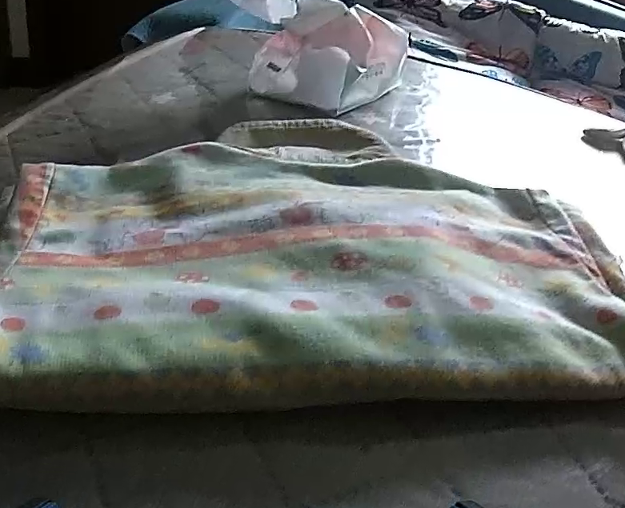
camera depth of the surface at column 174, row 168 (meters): 0.295
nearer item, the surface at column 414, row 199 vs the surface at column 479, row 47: surface at column 414, row 199
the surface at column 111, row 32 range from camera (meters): 2.332
